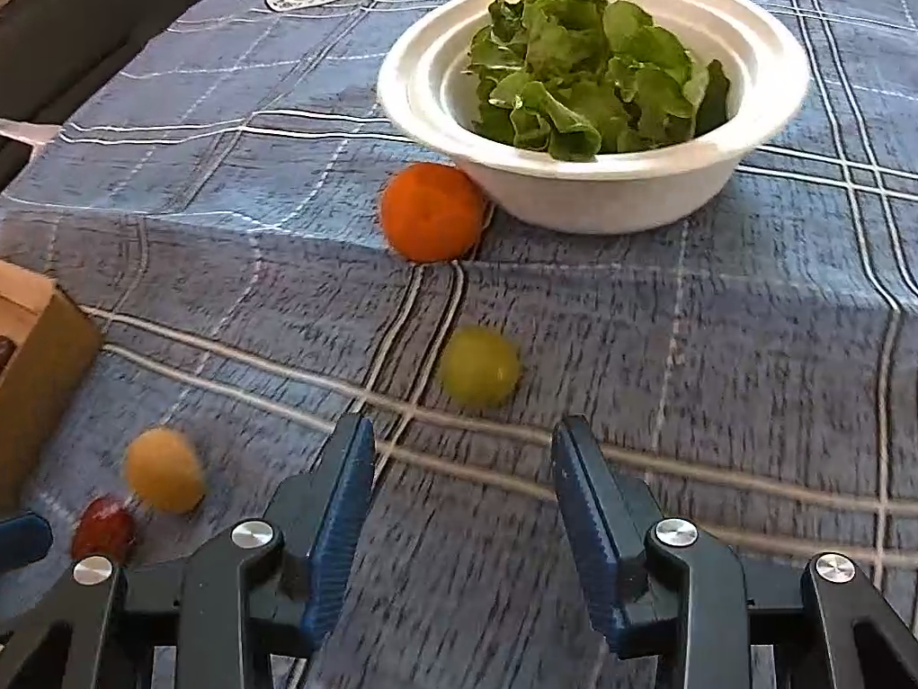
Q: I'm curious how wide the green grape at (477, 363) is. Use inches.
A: 0.9 in
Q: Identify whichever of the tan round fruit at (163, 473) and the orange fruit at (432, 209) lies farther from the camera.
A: the orange fruit
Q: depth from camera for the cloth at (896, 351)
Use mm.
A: 128 mm
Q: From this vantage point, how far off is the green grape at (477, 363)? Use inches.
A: 5.8 in
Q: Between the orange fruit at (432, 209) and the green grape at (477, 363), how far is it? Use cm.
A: 5.5 cm
